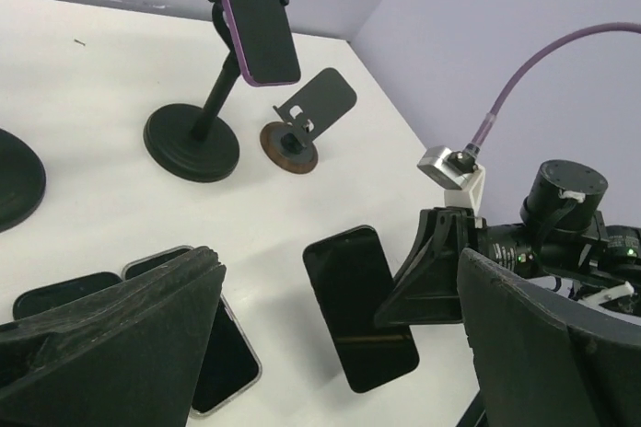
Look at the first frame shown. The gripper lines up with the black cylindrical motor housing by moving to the right.
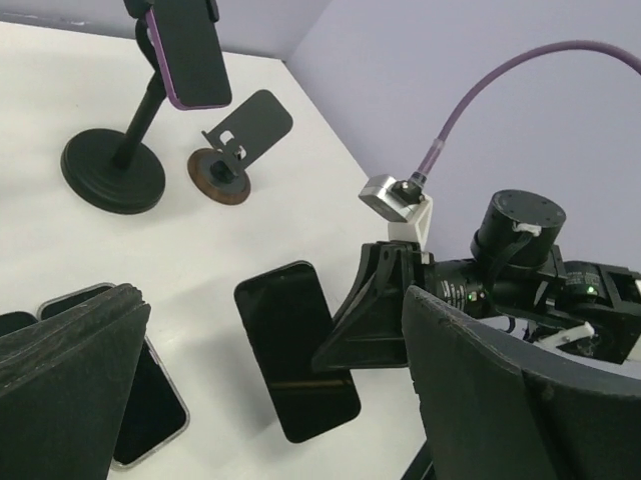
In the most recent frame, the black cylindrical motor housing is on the right.
